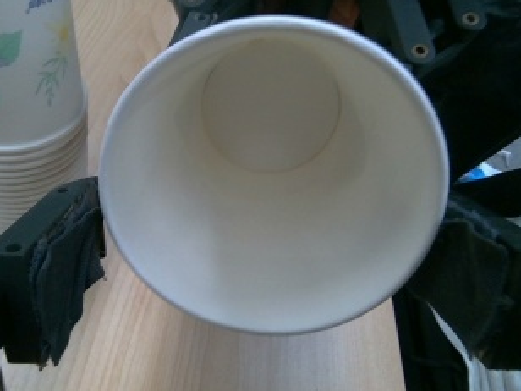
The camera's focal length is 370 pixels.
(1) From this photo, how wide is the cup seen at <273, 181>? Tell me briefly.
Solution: About 7.2 cm across.
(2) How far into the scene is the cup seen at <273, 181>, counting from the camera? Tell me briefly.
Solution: It's about 14.4 cm away.
